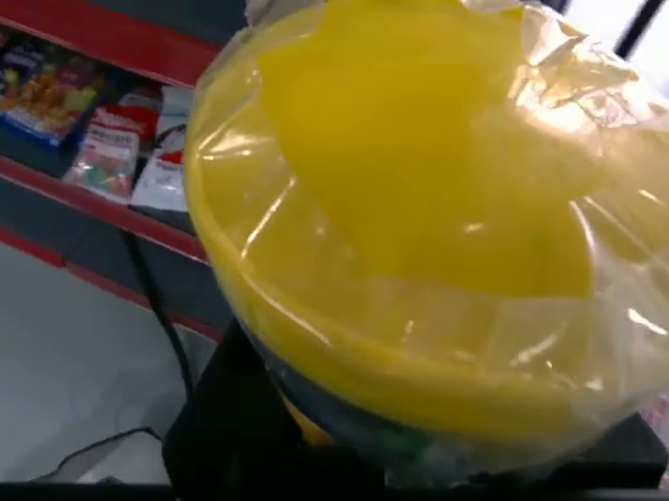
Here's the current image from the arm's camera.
Need depth of the spot at (176, 285) from the camera. Tell me briefly.
Relative to the camera, the spot at (176, 285) sits at a depth of 115.2 centimetres.
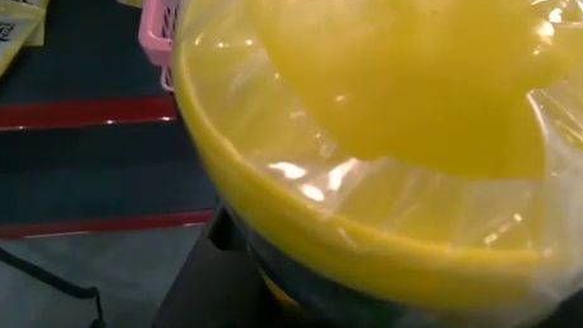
Need depth of the spot at (8, 155) from the camera. Tell me briefly.
Relative to the camera, the spot at (8, 155) sits at a depth of 102.2 centimetres.
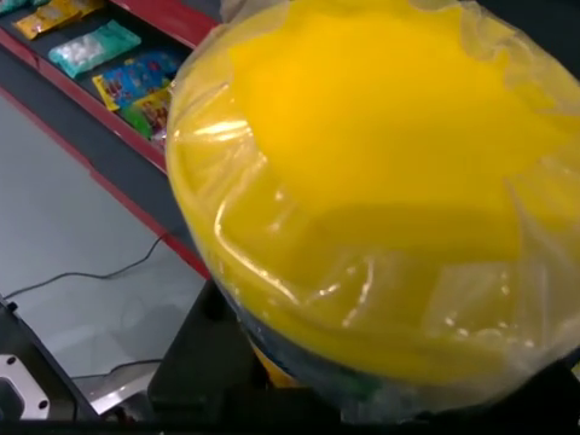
Need depth of the spot at (30, 90) from the camera. Tell me briefly.
Relative to the camera, the spot at (30, 90) sits at a depth of 158.0 centimetres.
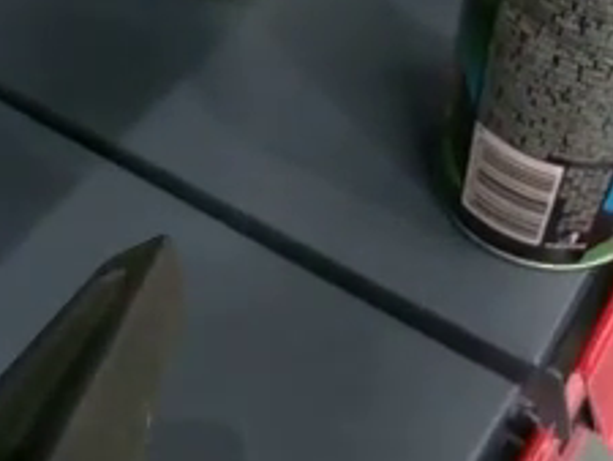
Need depth of the spot at (224, 102) from the camera. Tell me briefly.
Relative to the camera, the spot at (224, 102) sits at a depth of 28.0 centimetres.
